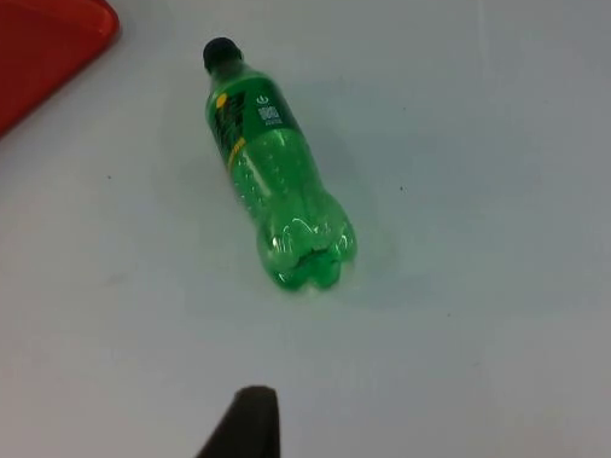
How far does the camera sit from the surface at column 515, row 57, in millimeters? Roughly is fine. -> 613
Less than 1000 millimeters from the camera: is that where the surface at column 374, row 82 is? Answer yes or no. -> Yes
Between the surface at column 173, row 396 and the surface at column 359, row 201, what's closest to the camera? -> surface at column 173, row 396
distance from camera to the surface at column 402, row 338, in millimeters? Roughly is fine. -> 443
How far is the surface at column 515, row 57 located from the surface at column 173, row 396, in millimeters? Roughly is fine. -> 392
